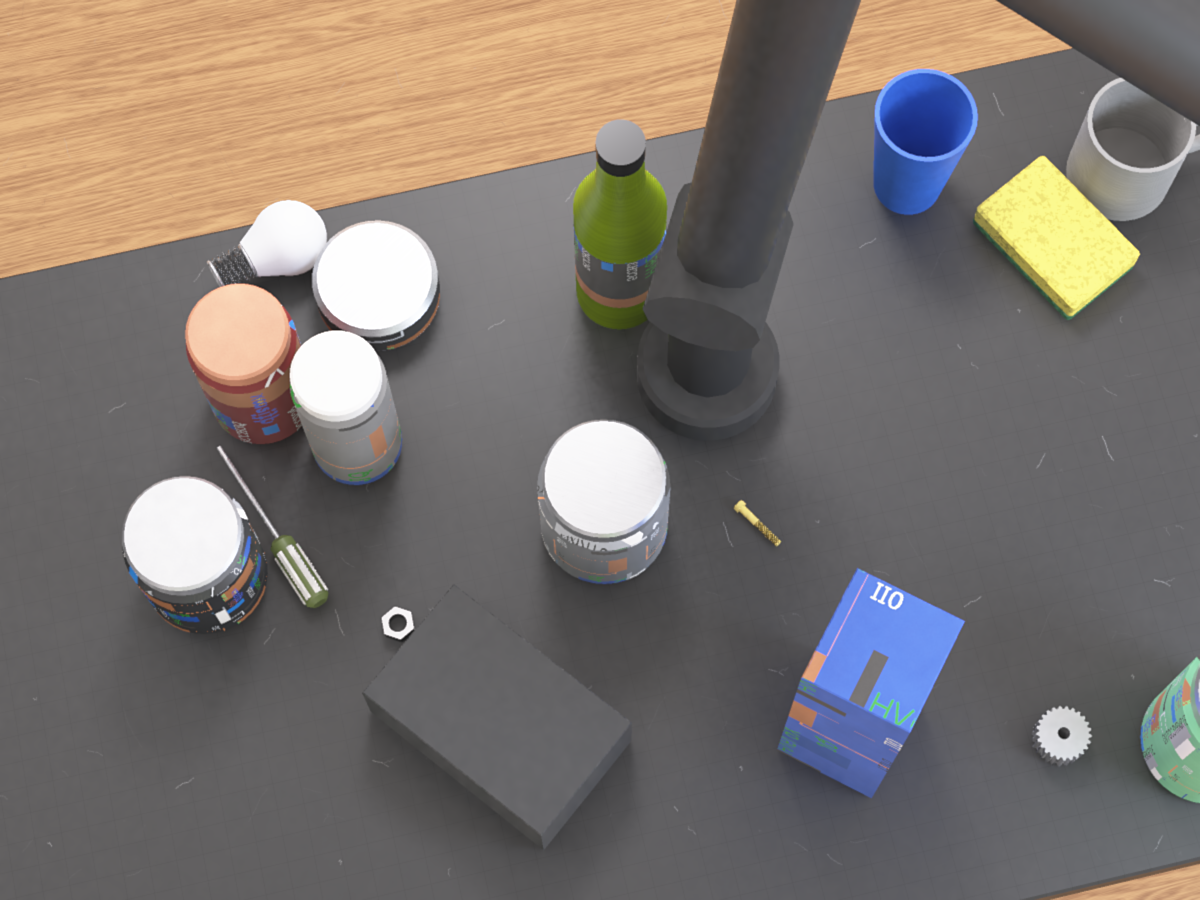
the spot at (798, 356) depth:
1.62 meters
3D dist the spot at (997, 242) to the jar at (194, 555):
0.59 meters
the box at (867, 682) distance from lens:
1.34 meters
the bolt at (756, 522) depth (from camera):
1.58 meters
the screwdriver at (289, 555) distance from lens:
1.56 meters
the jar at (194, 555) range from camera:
1.47 meters
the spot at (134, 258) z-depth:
1.65 meters
